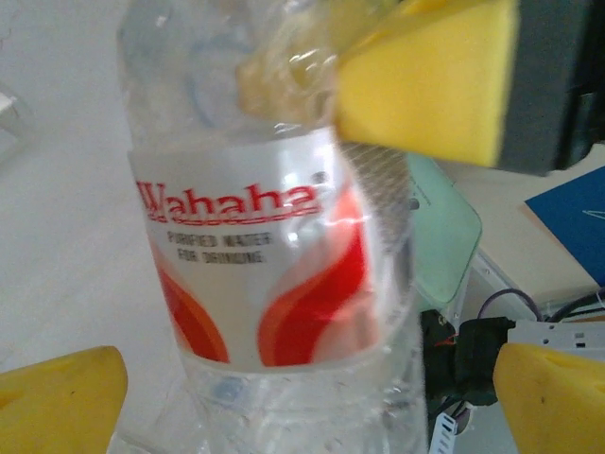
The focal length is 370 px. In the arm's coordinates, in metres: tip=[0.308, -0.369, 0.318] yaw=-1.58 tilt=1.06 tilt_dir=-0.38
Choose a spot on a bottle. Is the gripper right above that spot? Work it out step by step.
Bottle: at (278, 222)
Going straight down, the gripper lands at: (309, 364)
Offset right in the image ≈ -0.025 m
Offset up in the image ≈ 0.020 m
Image right, in the arm's axes = (cos(yaw), sin(yaw)) = (cos(-1.58), sin(-1.58)) = (-0.009, -1.000)
Image up, in the arm's axes = (-sin(yaw), cos(yaw)) = (1.000, -0.009)
Move = offset right × image right + offset up × image up = -0.025 × (-0.009, -1.000) + 0.020 × (1.000, -0.009) = (0.020, 0.025) m
Goal = tip + move = (0.308, -0.369) + (0.020, 0.025) = (0.328, -0.344) m
Length of the move = √(0.020² + 0.025²) = 0.032 m
Lined up (within 0.02 m)? 0.032 ≥ 0.02, so no
